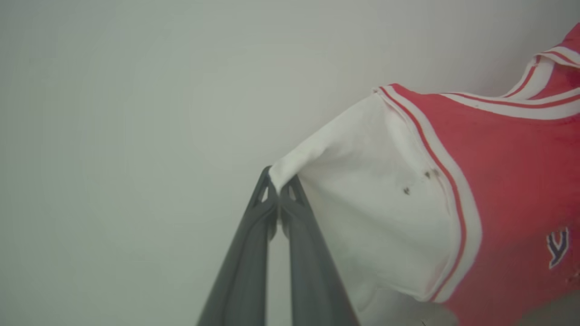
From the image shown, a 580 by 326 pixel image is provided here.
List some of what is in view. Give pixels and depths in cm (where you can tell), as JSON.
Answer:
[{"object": "garment", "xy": [503, 181]}, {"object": "pale wall", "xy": [136, 112], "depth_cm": 27.1}]

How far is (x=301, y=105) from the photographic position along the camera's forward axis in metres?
0.284

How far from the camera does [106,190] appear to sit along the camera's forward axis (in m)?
0.298

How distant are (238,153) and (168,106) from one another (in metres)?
0.102

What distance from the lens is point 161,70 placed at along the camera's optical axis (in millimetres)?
257

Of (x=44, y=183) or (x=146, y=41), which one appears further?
(x=44, y=183)

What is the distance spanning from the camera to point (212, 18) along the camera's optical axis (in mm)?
248

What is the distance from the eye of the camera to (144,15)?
0.777ft

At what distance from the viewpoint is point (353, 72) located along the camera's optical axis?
0.908 ft

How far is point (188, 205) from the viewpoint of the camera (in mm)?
287

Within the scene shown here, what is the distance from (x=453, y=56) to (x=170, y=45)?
0.347m

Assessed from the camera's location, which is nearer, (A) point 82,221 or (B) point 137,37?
(B) point 137,37

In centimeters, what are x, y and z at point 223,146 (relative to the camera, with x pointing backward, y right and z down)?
(-28.2, -8.4, -1.2)

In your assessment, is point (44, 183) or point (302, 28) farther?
point (44, 183)

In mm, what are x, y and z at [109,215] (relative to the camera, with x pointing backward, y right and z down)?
(-279, -232, 78)

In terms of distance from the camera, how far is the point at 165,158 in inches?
11.18

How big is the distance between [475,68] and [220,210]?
38.5 cm

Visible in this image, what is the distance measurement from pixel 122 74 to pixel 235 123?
13.9 cm
